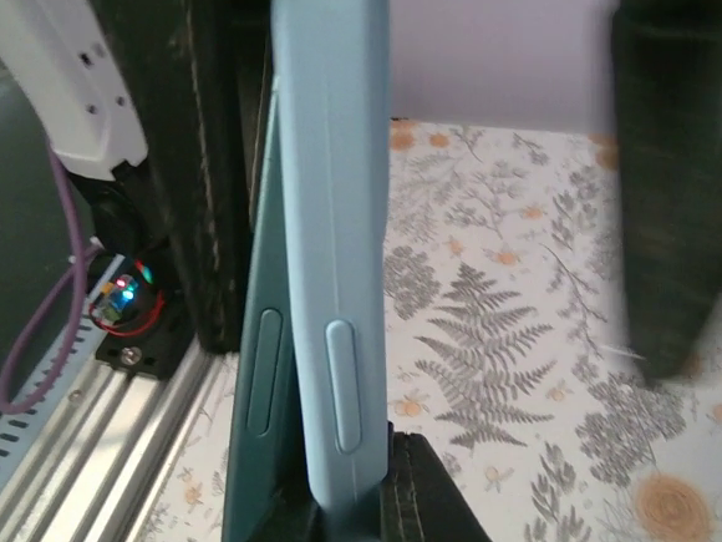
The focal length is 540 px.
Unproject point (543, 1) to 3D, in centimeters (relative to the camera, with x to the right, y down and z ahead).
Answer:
(17.1, -25.3, 50.4)

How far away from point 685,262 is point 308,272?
0.047 m

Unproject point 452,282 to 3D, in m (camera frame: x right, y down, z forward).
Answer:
(0.075, 0.009, 0.439)

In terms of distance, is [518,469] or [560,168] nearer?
[518,469]

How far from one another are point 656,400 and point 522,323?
102mm

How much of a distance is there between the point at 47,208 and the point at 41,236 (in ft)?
0.138

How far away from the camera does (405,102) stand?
2.083ft

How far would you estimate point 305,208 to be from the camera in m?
0.060

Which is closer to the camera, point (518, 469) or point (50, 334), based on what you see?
point (518, 469)

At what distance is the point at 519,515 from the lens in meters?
0.324

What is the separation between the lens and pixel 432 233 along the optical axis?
47.5 cm

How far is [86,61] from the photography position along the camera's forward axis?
11.53 inches

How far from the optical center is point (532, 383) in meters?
0.376

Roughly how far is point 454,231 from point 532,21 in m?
0.228

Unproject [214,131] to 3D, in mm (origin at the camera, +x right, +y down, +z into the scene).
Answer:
(-17, -16, 62)

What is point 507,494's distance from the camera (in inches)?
13.09

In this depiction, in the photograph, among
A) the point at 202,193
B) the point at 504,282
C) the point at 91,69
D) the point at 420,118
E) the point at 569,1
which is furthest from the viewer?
the point at 420,118

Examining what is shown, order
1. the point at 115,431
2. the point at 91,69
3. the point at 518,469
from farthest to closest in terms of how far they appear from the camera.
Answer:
the point at 115,431, the point at 518,469, the point at 91,69

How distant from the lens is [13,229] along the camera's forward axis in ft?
1.785

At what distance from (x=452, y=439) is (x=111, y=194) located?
0.909 ft

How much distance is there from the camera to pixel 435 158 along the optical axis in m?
0.537

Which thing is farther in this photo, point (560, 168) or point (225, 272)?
point (560, 168)
